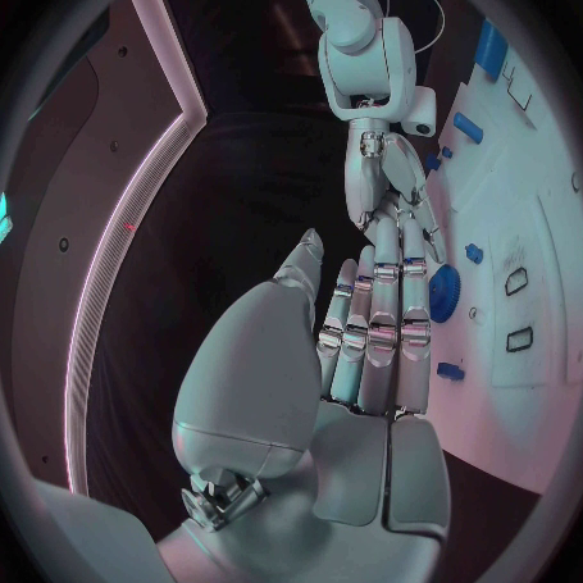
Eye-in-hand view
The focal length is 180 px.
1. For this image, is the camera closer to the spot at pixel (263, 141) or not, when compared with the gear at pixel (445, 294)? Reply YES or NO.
NO.
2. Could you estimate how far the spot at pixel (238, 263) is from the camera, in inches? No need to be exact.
27 in.
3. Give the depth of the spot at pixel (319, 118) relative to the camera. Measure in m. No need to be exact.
0.81 m.
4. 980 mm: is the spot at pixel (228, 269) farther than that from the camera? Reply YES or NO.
NO.
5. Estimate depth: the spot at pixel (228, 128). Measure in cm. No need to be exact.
89 cm.
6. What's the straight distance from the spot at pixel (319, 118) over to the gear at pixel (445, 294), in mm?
1033 mm.
